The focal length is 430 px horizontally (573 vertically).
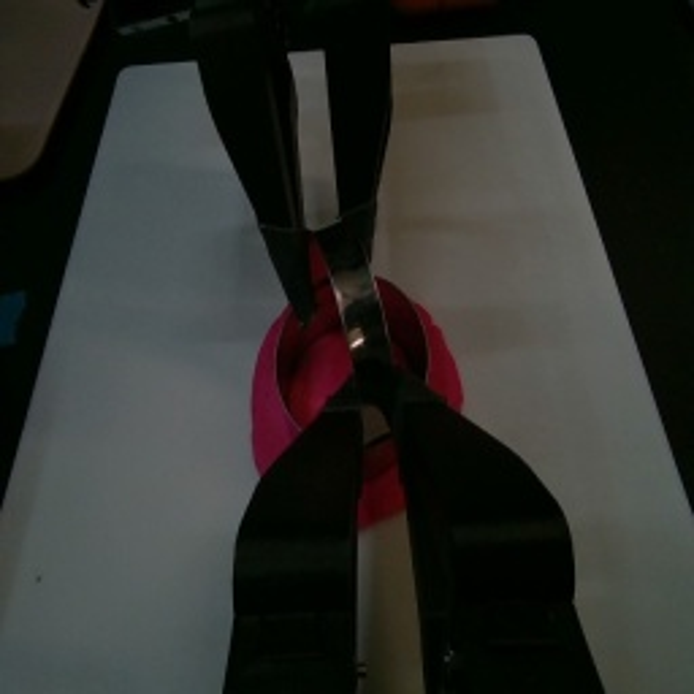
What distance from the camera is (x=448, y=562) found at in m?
0.072

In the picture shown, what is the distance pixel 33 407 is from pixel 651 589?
22.0cm

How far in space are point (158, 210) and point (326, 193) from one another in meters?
0.074

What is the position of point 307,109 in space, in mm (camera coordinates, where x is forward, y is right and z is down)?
(204, -21, -88)

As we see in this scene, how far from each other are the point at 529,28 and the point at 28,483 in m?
0.278

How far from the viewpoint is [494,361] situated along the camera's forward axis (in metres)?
0.159

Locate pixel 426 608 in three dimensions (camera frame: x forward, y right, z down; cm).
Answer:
(10.4, 1.9, 4.7)

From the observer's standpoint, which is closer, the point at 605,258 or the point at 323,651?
the point at 323,651

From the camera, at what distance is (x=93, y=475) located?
0.149 m

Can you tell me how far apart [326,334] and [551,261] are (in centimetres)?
9.5

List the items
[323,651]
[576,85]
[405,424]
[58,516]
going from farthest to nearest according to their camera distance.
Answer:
[576,85]
[58,516]
[405,424]
[323,651]

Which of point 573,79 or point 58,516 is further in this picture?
point 573,79

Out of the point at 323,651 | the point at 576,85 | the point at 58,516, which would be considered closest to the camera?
the point at 323,651

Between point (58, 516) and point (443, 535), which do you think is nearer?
point (443, 535)

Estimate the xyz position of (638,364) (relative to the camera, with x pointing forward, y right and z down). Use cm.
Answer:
(15.7, 10.8, 0.3)

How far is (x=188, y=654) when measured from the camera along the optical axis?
0.433 ft

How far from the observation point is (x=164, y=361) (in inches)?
6.41

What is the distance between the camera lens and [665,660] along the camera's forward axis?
12.6 centimetres

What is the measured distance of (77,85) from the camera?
0.213 metres

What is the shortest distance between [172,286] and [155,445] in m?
0.050

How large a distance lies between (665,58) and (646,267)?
102mm

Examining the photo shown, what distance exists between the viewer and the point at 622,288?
0.568 ft

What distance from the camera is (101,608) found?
137mm
